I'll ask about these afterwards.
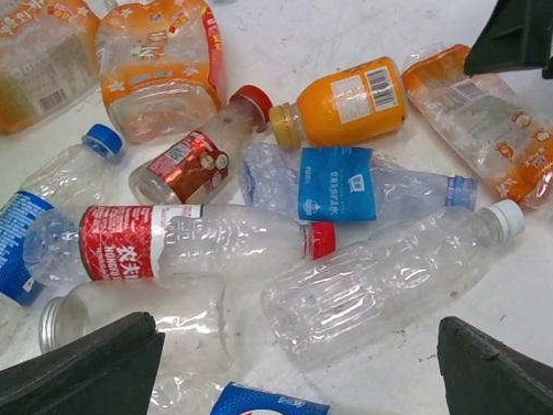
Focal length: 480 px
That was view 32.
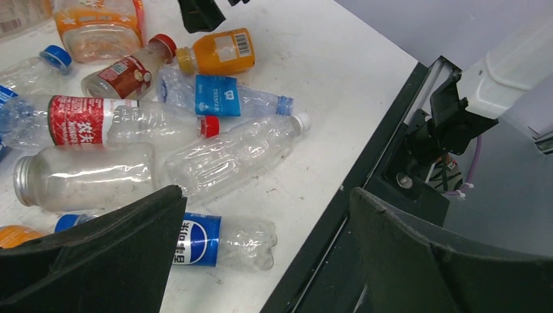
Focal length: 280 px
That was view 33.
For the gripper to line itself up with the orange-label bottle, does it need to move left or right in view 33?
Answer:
Left
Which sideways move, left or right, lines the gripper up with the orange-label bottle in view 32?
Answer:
Right
